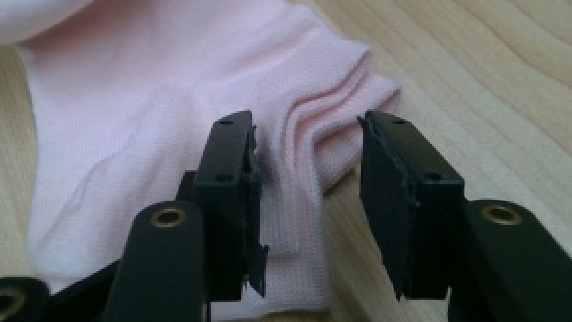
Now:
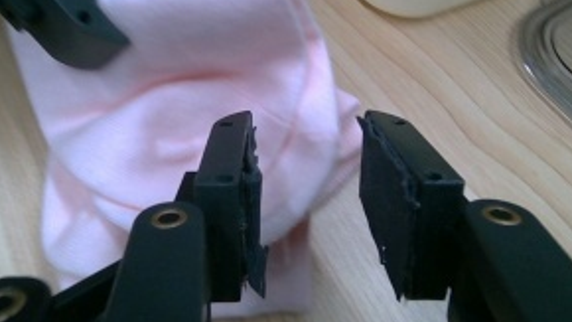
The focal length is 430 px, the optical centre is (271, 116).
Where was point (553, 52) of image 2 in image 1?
out of view
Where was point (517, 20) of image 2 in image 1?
out of view
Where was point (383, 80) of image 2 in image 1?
[410, 3]
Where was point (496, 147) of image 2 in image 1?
[558, 65]
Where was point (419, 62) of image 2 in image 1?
out of view
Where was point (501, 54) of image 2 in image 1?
out of view
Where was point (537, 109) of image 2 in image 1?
out of view
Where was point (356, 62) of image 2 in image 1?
out of view
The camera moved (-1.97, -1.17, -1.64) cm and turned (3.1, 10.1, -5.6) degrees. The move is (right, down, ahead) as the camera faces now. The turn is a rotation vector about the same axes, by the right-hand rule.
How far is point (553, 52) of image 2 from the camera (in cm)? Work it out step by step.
In image 1: out of view, so can't triangulate
Depth ≈ 17.5 cm
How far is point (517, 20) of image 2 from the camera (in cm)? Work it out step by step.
In image 1: out of view, so can't triangulate
Depth ≈ 18.9 cm
